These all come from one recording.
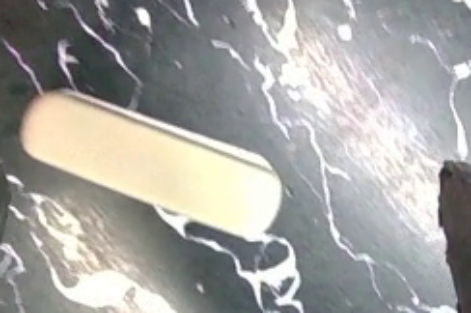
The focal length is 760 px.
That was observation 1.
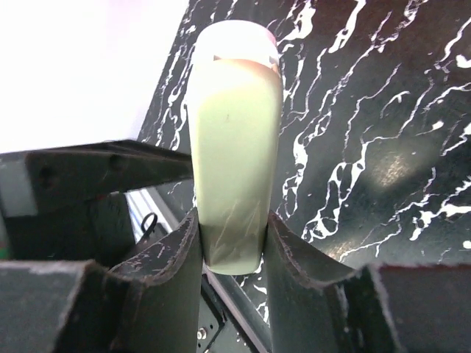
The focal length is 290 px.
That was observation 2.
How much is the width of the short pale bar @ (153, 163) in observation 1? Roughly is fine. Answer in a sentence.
Measured across, the short pale bar @ (153, 163) in observation 1 comes to 3 cm.
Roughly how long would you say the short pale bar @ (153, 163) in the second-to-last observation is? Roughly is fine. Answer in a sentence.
Physically, the short pale bar @ (153, 163) in the second-to-last observation is about 10 cm in length.
